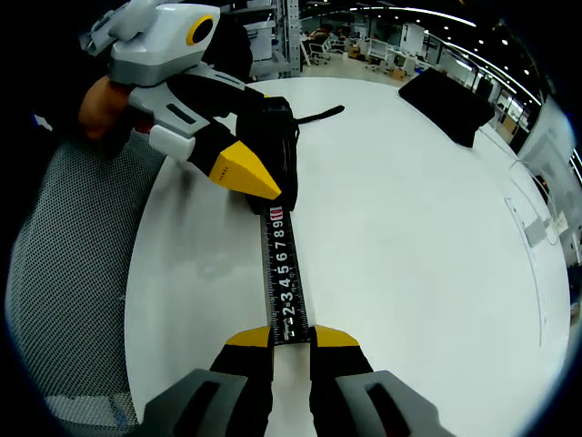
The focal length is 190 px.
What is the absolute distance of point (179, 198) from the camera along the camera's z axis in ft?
0.622

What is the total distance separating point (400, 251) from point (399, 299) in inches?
1.67

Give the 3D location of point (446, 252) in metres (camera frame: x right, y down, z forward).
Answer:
(0.153, 0.021, 0.145)

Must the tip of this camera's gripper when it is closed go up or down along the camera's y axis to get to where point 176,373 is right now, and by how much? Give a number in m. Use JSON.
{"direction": "down", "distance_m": 0.054}

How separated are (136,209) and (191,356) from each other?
19.7cm

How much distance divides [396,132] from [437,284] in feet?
0.752

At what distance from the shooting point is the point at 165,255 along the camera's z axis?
155 mm

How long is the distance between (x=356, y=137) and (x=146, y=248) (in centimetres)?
28.6

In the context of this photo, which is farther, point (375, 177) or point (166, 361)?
point (375, 177)

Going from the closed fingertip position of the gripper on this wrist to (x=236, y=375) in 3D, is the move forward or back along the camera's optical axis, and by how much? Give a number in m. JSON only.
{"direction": "back", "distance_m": 0.071}

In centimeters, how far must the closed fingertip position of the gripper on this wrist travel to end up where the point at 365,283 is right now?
5.8

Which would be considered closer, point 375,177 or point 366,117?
point 375,177

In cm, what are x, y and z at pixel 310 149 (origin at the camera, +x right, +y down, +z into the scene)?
(2.2, -9.6, 21.3)

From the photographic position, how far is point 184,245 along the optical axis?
0.160 m

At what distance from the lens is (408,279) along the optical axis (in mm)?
136

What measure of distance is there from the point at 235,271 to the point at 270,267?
3.9 cm

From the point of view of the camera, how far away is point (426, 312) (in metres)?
0.122

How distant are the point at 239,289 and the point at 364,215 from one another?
0.408ft

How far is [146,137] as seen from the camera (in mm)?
220

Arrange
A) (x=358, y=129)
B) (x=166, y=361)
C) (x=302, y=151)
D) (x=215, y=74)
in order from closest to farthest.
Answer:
(x=166, y=361) < (x=215, y=74) < (x=302, y=151) < (x=358, y=129)

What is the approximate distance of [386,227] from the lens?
16.1cm

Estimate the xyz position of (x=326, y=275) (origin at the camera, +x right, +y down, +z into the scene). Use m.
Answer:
(0.026, 0.034, 0.143)

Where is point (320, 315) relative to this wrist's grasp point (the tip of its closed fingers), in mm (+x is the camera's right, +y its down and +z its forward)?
(16, -1, 3)

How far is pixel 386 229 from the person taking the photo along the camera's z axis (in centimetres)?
15.9

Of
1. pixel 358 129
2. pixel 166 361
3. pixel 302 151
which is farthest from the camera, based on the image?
pixel 358 129

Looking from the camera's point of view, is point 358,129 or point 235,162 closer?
point 235,162

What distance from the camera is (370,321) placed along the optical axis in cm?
12.4
